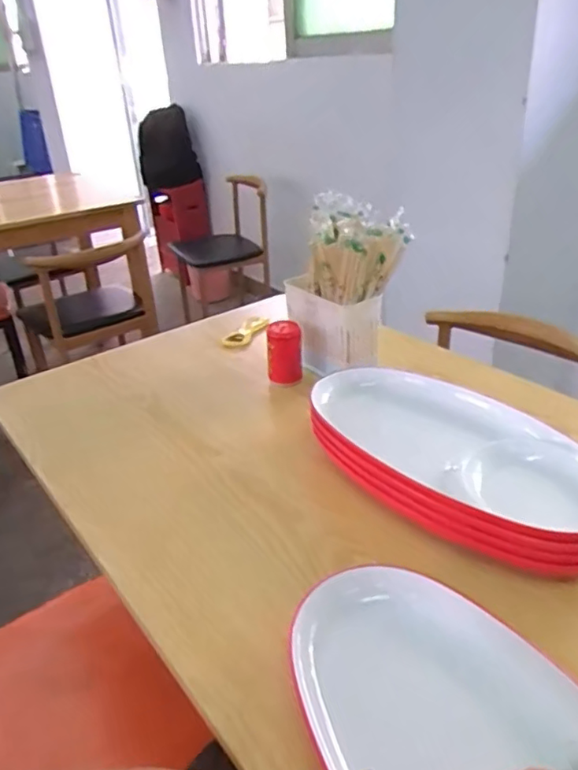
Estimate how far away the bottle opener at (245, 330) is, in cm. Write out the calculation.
Edge pixels: (227, 347), (267, 318)
Physical size ≈ 8.3 cm
Apparent size = √((267 - 227)² + (347 - 318)²) = 49 px
Focal length ≈ 590 px
Distance = focal length × physical size / apparent size = 590 × 8.3 / 49 = 99.9 cm
